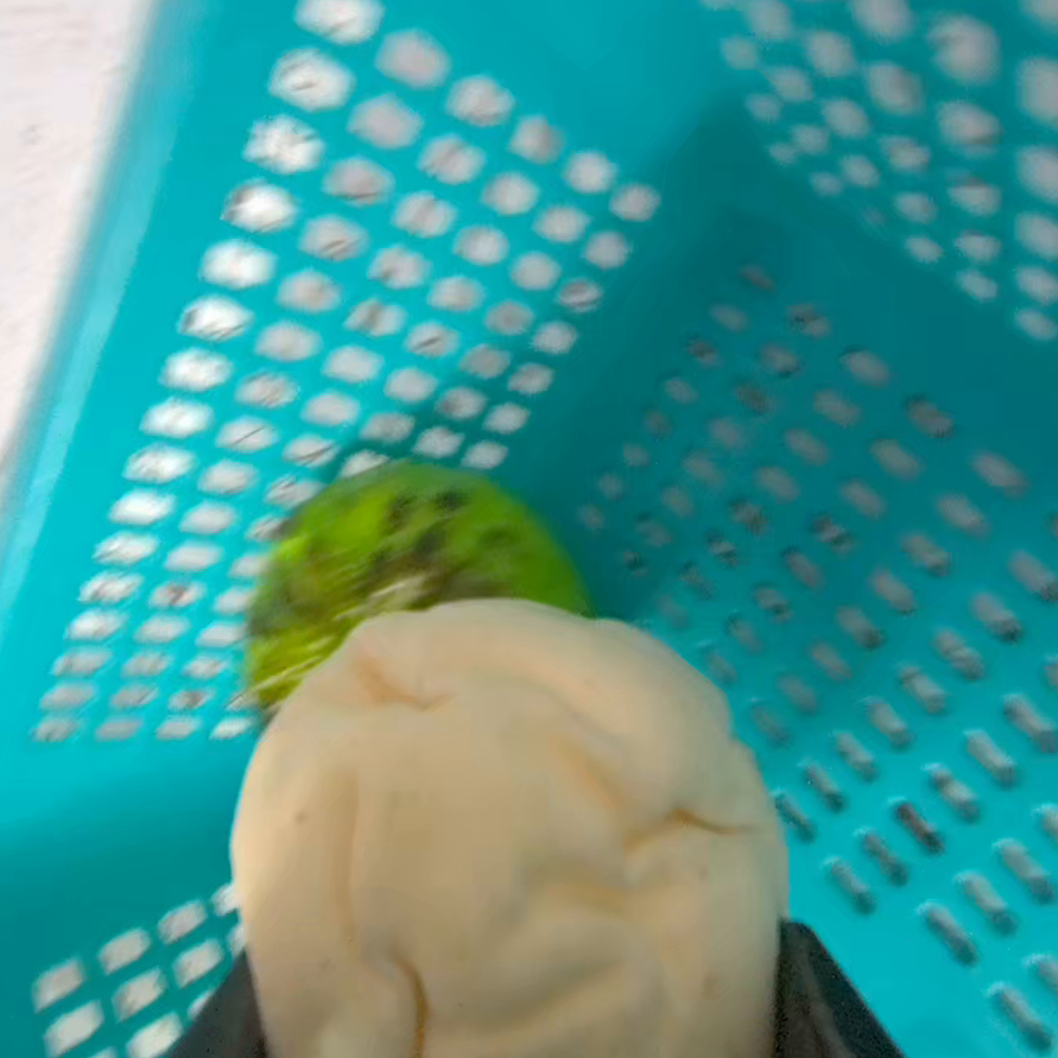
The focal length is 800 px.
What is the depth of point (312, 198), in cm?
13.9
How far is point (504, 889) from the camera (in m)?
0.07
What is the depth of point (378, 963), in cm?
7.4
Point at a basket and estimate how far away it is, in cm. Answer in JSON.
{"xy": [1018, 239], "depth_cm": 11.5}
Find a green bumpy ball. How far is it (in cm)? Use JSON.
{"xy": [417, 536], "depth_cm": 15.6}
